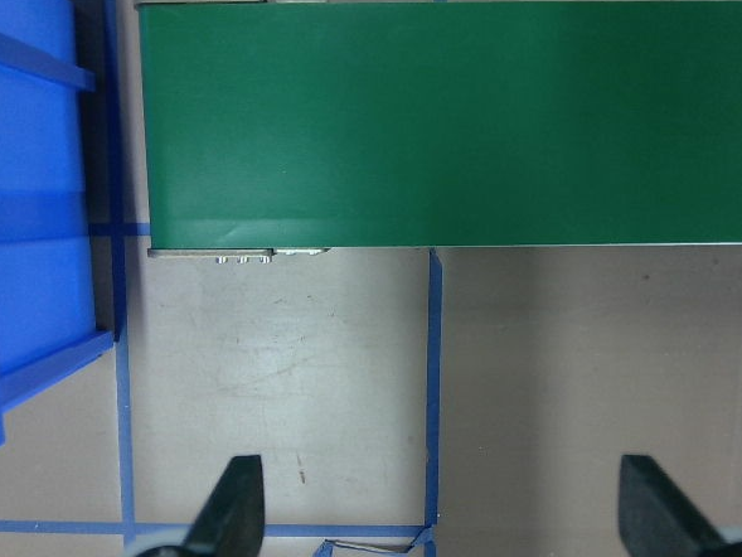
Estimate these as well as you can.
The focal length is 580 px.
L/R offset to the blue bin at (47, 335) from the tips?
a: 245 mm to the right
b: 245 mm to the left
b
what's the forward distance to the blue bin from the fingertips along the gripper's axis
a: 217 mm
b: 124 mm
a
